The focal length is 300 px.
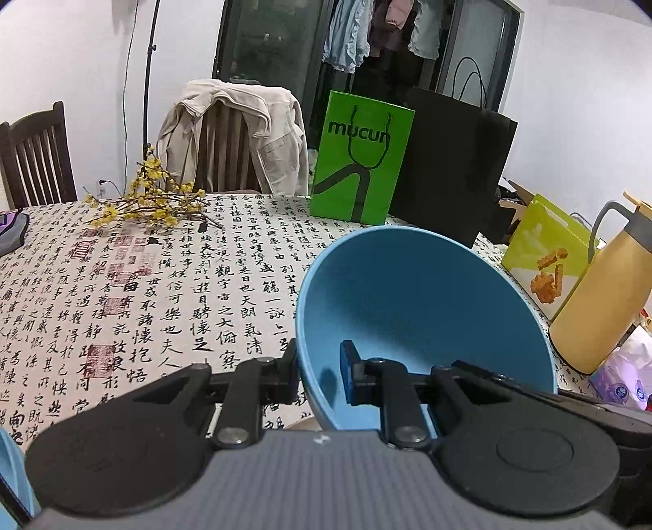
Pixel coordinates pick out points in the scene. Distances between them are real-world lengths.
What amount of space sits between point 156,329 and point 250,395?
1.066 ft

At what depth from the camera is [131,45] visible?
1049 millimetres

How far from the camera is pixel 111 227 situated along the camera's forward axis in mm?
497

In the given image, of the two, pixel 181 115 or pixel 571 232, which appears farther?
pixel 181 115

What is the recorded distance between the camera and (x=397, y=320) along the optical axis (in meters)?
0.201

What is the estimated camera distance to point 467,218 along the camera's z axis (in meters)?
0.659

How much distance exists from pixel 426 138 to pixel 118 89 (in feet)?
5.791

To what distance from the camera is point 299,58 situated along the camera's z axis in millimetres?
1684

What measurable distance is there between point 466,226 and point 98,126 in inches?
70.17

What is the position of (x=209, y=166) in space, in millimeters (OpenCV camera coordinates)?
(-491, -455, 1202)

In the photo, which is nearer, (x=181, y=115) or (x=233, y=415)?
(x=233, y=415)

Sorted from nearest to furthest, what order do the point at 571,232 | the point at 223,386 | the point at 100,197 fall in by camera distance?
the point at 223,386 < the point at 571,232 < the point at 100,197

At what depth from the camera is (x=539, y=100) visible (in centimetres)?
193.4

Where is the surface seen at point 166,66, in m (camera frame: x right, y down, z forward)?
(-0.882, -1.151, 1.259)

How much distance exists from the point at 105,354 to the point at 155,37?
1716mm

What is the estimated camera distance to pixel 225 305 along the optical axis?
40.0 centimetres

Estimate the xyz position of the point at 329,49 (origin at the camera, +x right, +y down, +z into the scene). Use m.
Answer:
(0.055, -1.943, 2.152)

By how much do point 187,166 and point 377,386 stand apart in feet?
4.181

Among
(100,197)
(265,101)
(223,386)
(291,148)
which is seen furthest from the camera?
(100,197)

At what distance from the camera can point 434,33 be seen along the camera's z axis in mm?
2208

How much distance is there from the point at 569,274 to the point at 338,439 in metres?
0.639

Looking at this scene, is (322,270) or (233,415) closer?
(233,415)

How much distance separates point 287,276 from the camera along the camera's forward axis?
0.480 meters
